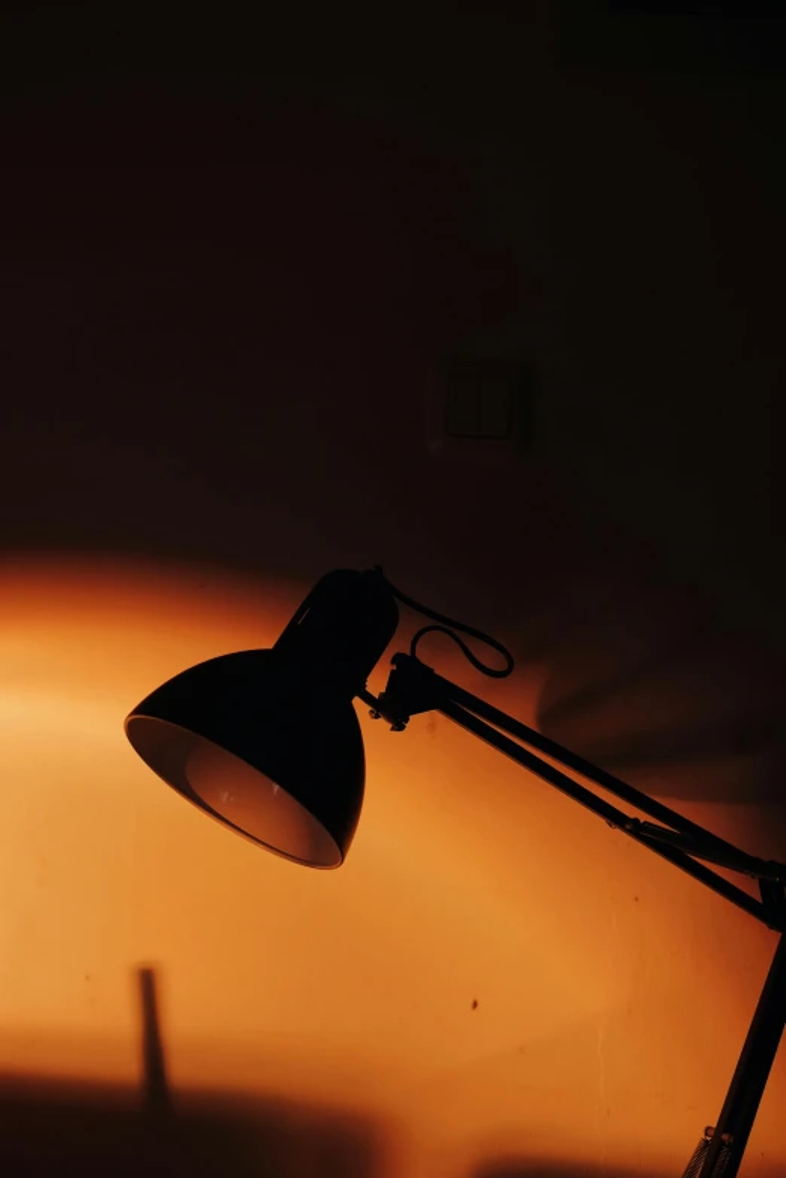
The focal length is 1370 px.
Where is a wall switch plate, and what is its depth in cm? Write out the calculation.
Position in the image: (479, 409)
Opposite edges: (440, 456), (521, 361)
Size in the image = sqrt((521 - 440)**2 + (456 - 361)**2) = 125 px
Actual size ~ 10.6 cm
Depth = focal length * actual size / size in the image = 1370 * 10.6 / 125 = 116.2 cm
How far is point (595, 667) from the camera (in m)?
1.180
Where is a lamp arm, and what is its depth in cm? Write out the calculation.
Position in the image: (652, 835)
Opposite edges: (390, 673), (782, 901)
Size in the image = sqrt((782 - 390)**2 + (901 - 673)**2) = 453 px
Actual size ~ 31.6 cm
Depth = focal length * actual size / size in the image = 1370 * 31.6 / 453 = 95.6 cm
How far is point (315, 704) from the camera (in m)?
0.906
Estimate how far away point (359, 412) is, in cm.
118.9
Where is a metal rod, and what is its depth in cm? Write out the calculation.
Position in the image: (603, 808)
Opposite edges: (440, 703), (771, 919)
Size in the image = sqrt((771 - 440)**2 + (919 - 703)**2) = 395 px
Actual size ~ 27.5 cm
Depth = focal length * actual size / size in the image = 1370 * 27.5 / 395 = 95.4 cm
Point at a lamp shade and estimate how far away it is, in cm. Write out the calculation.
Position in the image: (276, 724)
Opposite edges: (216, 817), (375, 576)
Size in the image = sqrt((375 - 216)**2 + (817 - 576)**2) = 289 px
Actual size ~ 19.4 cm
Depth = focal length * actual size / size in the image = 1370 * 19.4 / 289 = 92.0 cm
